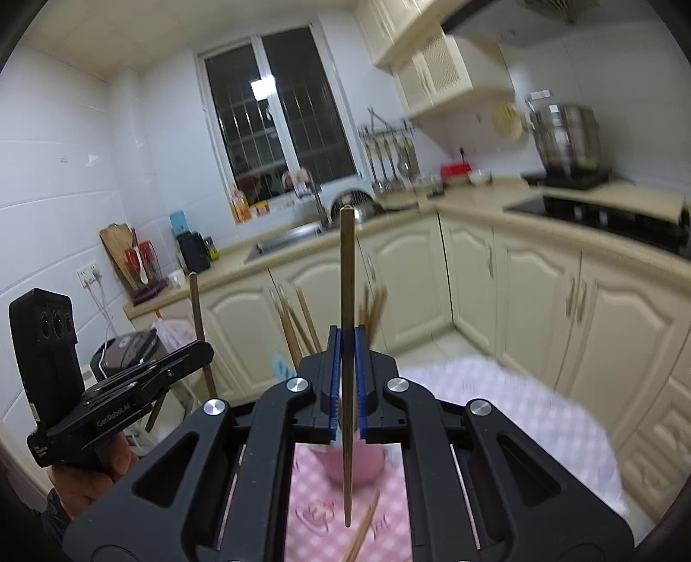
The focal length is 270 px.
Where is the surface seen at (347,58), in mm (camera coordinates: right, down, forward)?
(-6, -1439, 1440)

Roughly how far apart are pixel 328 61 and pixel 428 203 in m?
1.247

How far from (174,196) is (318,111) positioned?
1122 mm

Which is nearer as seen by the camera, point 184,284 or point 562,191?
point 562,191

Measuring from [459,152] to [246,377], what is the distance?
2.020 metres

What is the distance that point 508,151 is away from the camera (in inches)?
48.60

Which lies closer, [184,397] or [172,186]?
[184,397]

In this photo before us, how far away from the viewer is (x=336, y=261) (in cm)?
122.8

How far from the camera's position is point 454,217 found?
1.130 metres

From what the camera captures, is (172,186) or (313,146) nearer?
(172,186)

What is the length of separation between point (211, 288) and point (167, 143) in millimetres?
1071

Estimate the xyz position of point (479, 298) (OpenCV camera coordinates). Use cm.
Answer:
(61.4, 15.0, 113.9)

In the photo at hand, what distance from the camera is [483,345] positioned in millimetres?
1222

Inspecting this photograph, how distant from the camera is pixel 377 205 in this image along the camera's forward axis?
1356 mm

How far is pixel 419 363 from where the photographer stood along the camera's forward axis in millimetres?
1368

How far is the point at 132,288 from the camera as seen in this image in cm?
108.0

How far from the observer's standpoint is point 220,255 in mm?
1618

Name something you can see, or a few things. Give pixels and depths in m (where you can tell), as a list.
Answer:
- white cloth [518, 415]: 0.272 m
- pink checked cloth [310, 510]
- loose chopstick [363, 532]
